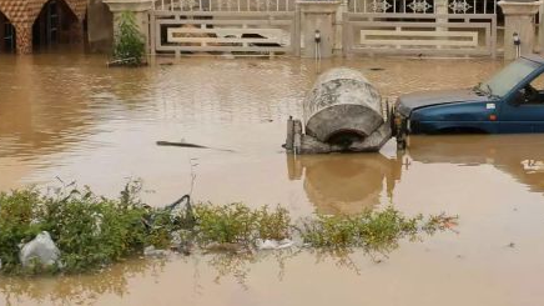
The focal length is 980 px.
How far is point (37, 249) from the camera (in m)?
8.070
